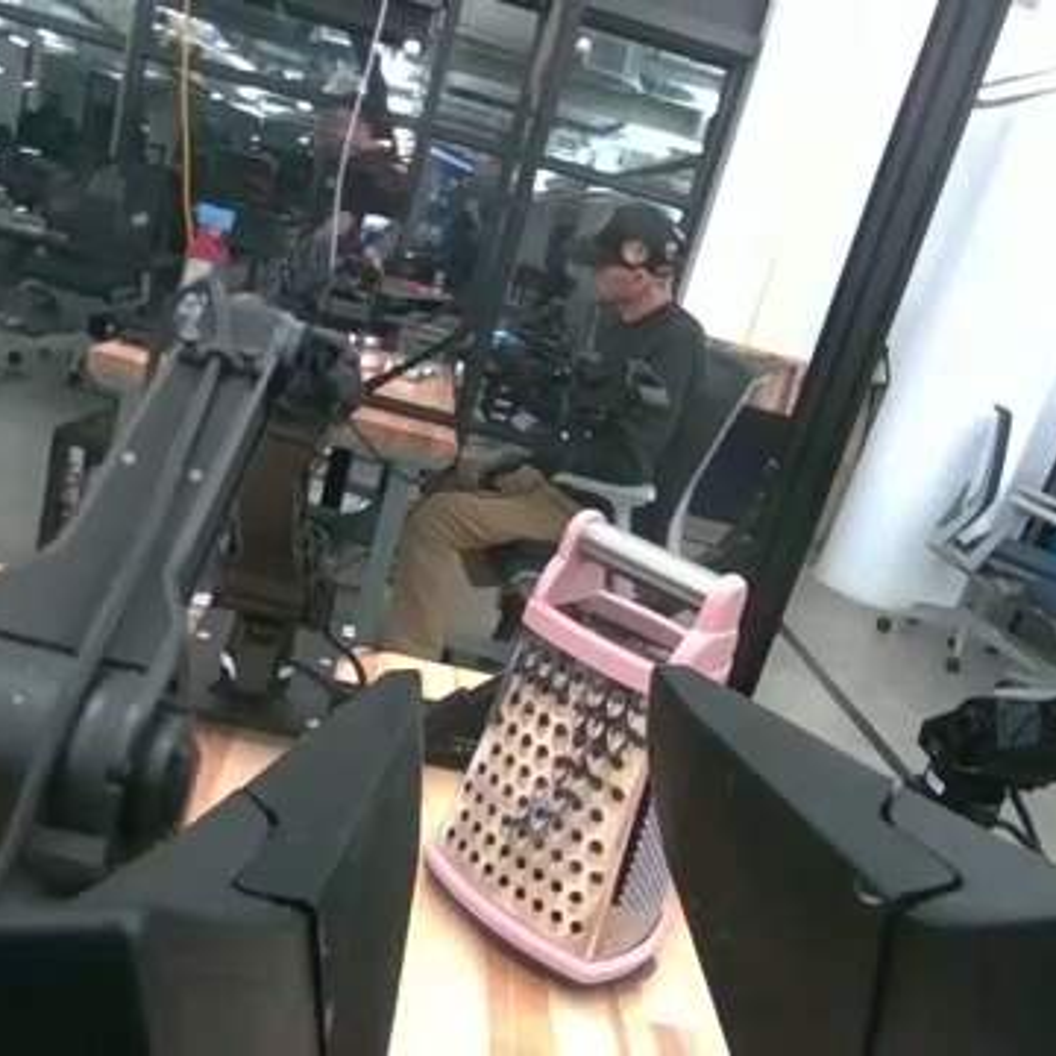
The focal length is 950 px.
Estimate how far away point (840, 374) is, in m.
0.67
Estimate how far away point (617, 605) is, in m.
0.57
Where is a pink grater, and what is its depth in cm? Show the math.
Pixel: (588, 749)
Edge pixels: (518, 948), (683, 559)
Size in pixels = √((683 - 518)² + (948 - 559)²) = 423 px
Physical size ≈ 25.2 cm
Depth = focal length · physical size / size in pixels = 950 · 25.2 / 423 = 56.6 cm
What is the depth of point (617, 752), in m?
0.54
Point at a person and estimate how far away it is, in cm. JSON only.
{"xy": [617, 350], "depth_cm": 207.1}
